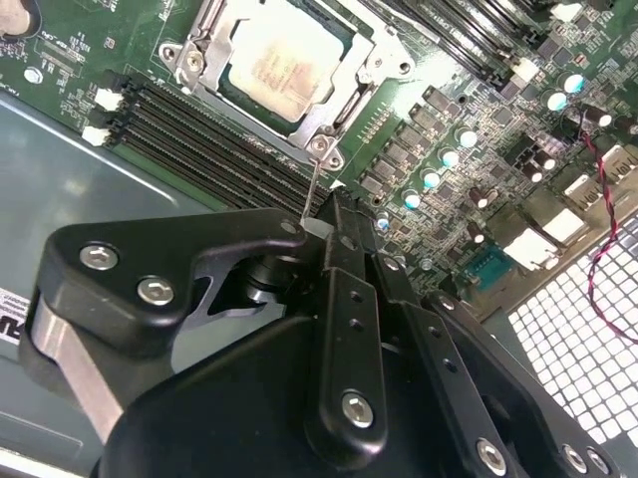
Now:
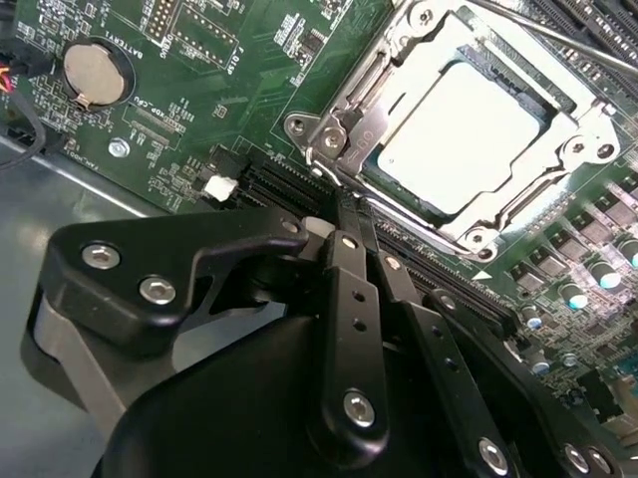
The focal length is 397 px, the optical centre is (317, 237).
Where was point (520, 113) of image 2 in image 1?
[325, 33]
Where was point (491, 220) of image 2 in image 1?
[330, 129]
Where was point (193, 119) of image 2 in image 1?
[90, 49]
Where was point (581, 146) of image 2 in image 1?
[380, 62]
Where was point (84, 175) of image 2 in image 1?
[9, 101]
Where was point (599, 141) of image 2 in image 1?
[395, 59]
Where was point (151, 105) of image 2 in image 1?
[55, 38]
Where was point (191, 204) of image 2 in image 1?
[97, 125]
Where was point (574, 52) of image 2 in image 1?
out of view
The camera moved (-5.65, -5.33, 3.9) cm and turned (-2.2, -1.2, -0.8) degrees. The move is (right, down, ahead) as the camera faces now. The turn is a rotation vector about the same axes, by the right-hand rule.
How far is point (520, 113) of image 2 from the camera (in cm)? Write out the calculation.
In image 1: (325, 33)
Lens distortion: small
Without the rotation = (325, 33) rotated by (2.2, 1.2, 0.8) degrees = (337, 13)
Parallax in x = 337 - 520 = -183 px
Pixels from centre = 337 - 317 = 20 px
Depth = (focal length * move right - pixels from centre * move ahead) / parallax = (397 * (-5.65) - 20 * 3.9) / (-183) = (-2243.05 - 78) / (-183) = -2321.05 / (-183) = 12.7 cm
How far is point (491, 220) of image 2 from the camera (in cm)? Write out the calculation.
In image 1: (330, 129)
Lens distortion: small
Without the rotation = (330, 129) rotated by (2.2, 1.2, 0.8) degrees = (340, 113)
Parallax in x = 340 - 491 = -151 px
Pixels from centre = 340 - 317 = 23 px
Depth = (focal length * move right - pixels from centre * move ahead) / parallax = (397 * (-5.65) - 23 * 3.9) / (-151) = (-2243.05 - 89.7) / (-151) = -2332.75 / (-151) = 15.4 cm
